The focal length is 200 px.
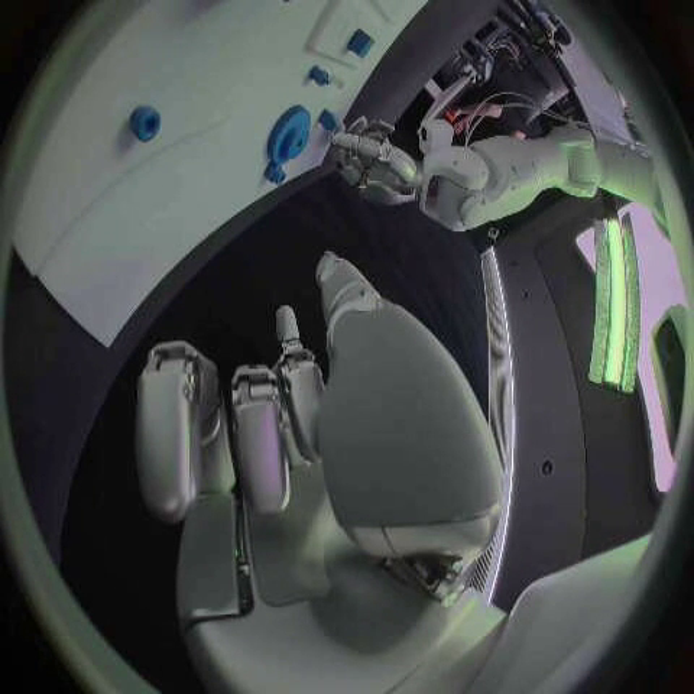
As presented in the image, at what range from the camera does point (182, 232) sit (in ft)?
0.456

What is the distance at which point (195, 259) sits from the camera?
0.681 feet

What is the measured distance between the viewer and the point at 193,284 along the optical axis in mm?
212

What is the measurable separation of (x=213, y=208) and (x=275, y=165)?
86mm

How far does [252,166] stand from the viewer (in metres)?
0.169

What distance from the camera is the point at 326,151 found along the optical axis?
294 millimetres

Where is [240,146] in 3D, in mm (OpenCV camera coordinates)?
(-94, -150, 131)

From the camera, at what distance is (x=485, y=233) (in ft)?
6.202

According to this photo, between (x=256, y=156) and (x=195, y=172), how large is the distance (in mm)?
80

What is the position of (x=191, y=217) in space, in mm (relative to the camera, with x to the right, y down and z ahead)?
(-143, -99, 138)

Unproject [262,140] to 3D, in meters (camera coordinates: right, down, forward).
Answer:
(-0.082, -0.172, 0.150)

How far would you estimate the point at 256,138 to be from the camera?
5.51 inches

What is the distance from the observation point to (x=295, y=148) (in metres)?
0.180

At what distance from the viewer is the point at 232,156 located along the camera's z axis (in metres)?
0.132
